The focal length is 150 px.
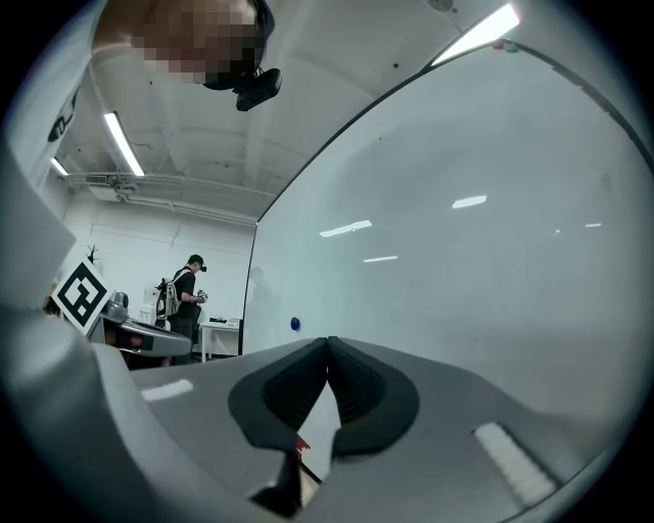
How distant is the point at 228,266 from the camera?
2971 millimetres

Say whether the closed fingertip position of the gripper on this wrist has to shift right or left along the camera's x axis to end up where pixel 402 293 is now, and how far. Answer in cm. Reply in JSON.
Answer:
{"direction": "right", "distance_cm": 9.5}

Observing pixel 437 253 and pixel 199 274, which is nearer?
pixel 437 253

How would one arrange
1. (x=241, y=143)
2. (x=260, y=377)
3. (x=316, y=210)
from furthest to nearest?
(x=241, y=143)
(x=316, y=210)
(x=260, y=377)

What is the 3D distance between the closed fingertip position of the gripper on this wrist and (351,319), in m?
0.126

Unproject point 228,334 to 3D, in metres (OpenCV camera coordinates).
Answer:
(-1.929, 1.463, 2.529)

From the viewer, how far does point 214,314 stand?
2.576 metres

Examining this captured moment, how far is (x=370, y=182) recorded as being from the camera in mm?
244

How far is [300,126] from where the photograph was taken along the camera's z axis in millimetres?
2052

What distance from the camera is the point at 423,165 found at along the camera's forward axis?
0.567ft

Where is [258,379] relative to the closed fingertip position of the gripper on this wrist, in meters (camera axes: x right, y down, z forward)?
(-0.022, -0.003, -0.055)

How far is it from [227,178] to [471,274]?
13.696 feet

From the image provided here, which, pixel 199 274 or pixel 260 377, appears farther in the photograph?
pixel 199 274

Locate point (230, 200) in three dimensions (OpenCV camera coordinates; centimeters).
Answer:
(-224.3, -135.7, 309.9)

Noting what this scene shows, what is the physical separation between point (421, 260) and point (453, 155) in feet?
0.473

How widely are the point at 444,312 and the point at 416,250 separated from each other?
0.246ft

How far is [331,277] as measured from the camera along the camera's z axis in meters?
0.273

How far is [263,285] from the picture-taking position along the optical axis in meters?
0.552

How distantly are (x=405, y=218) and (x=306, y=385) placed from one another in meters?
0.204

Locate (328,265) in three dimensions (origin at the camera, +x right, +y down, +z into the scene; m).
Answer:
(0.002, 0.010, 0.285)

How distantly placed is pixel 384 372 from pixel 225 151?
12.211ft

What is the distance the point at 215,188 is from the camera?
2.788 meters

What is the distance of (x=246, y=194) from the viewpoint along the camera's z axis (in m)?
3.102

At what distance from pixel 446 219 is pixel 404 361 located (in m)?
0.156

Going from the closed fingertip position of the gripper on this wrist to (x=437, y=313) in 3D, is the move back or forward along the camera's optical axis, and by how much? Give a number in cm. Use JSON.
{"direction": "forward", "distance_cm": 2.9}

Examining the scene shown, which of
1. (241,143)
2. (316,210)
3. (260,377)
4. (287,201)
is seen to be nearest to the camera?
(260,377)

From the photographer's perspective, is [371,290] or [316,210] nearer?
[371,290]
